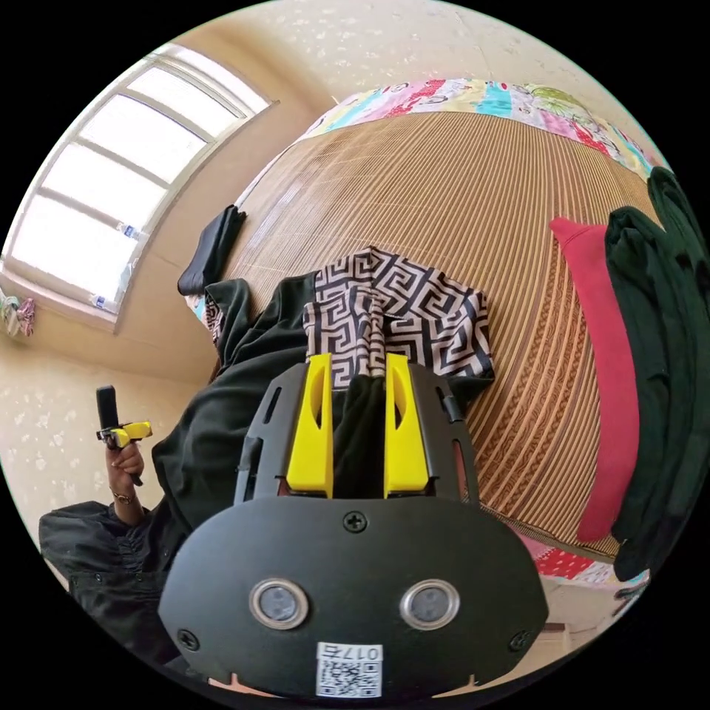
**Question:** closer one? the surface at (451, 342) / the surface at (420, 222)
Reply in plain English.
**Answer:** Of the surface at (451, 342) and the surface at (420, 222), the camera is closer to the surface at (451, 342).

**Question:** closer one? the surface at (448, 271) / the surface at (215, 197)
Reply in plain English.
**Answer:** Of the surface at (448, 271) and the surface at (215, 197), the camera is closer to the surface at (448, 271).

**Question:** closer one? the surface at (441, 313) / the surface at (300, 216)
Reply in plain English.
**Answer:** Of the surface at (441, 313) and the surface at (300, 216), the camera is closer to the surface at (441, 313).

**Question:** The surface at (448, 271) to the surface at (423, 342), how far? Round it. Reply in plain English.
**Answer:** The real-world distance between the surface at (448, 271) and the surface at (423, 342) is approximately 11 centimeters.

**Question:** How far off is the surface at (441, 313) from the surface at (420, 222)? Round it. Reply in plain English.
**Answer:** A straight line from the surface at (420, 222) to the surface at (441, 313) would be 18 centimeters long.

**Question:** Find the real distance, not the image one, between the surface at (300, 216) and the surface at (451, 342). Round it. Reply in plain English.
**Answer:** The direct distance between the surface at (300, 216) and the surface at (451, 342) works out to 49 centimeters.

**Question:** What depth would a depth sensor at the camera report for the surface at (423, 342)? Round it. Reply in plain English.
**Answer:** From the lens, the surface at (423, 342) is about 23 centimeters away.

